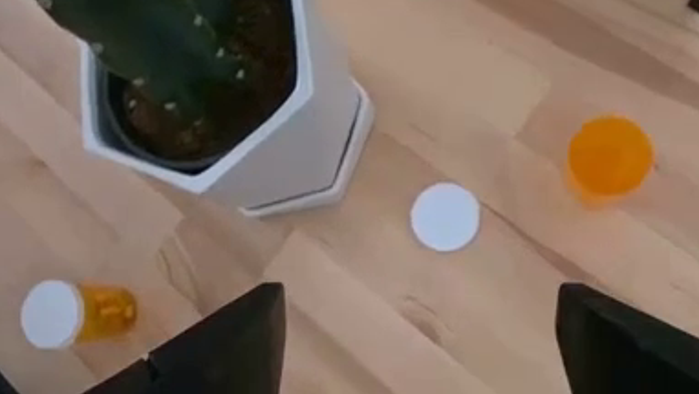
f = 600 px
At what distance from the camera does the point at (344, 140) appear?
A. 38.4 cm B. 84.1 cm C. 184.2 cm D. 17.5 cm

A. 38.4 cm

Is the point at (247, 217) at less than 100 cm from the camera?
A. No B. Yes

B. Yes

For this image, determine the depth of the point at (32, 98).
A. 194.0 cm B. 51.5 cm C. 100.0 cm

B. 51.5 cm

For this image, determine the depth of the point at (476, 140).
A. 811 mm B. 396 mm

B. 396 mm

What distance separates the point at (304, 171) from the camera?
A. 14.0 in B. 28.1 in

A. 14.0 in

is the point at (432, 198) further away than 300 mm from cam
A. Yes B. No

A. Yes

